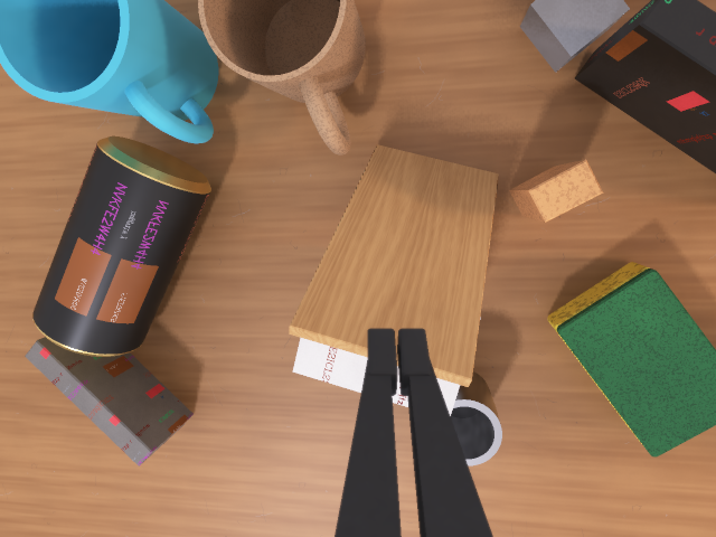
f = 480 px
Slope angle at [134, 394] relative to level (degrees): 90 deg
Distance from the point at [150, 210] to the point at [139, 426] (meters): 0.14 m
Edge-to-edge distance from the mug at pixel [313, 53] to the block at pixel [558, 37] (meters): 0.09 m
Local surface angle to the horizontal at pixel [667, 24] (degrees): 0 deg
